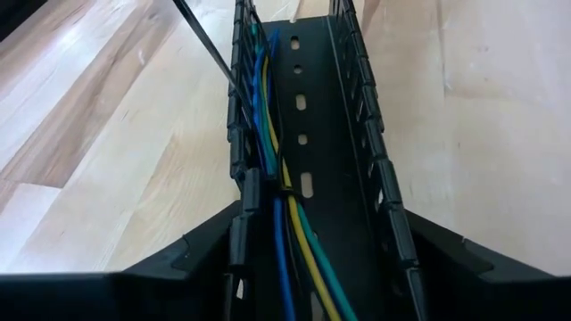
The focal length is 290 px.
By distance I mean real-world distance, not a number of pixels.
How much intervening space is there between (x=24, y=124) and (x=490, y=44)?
28.3cm

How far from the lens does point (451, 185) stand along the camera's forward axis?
0.123 meters

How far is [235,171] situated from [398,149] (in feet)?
0.260

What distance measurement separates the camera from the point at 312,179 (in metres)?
0.129

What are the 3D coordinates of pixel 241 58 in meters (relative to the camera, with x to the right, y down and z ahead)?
(-0.021, -0.047, 0.128)

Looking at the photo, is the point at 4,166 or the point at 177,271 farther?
the point at 4,166

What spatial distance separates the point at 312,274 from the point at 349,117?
7.8cm

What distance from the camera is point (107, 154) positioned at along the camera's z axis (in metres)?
0.157

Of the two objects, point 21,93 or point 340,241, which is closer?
point 340,241

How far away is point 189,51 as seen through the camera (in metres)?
0.196

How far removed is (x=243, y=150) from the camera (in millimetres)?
102

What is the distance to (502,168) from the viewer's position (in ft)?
0.404

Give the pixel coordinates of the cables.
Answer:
(286,233)

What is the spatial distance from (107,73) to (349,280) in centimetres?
20.1

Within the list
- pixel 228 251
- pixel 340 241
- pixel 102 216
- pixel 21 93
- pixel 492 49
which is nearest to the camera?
pixel 228 251

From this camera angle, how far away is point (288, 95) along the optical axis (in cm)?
15.6

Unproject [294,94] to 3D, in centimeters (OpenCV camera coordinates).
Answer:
(0.4, -3.7, 15.5)

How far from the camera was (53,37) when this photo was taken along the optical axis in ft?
0.758
